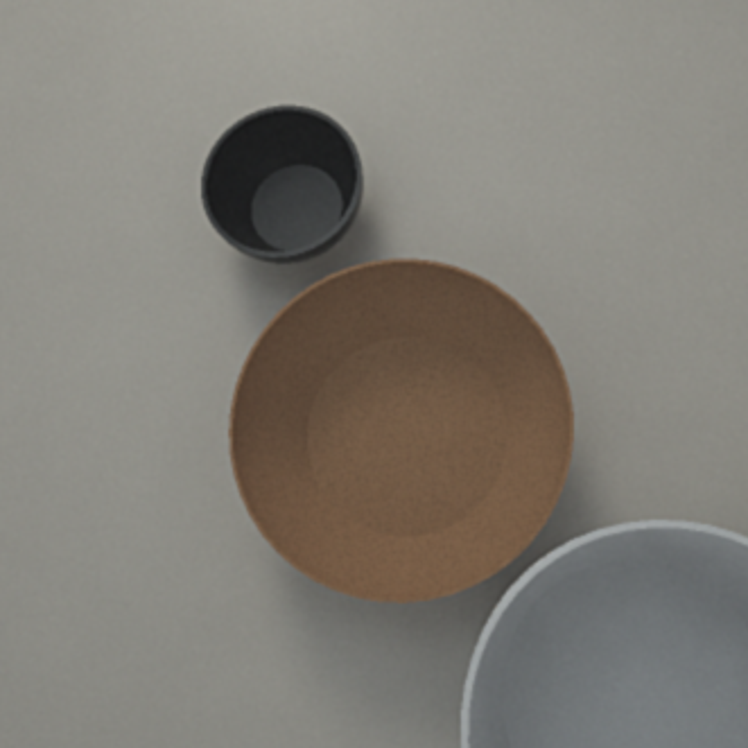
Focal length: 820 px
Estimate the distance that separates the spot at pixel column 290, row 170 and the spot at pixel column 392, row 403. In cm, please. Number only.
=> 14.0
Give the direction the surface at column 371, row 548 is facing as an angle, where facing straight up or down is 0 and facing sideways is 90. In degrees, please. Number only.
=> 44
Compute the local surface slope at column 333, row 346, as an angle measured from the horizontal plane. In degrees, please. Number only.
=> 44
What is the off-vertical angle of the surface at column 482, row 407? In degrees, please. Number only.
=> 90
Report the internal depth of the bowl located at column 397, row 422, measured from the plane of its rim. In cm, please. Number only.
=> 3.5
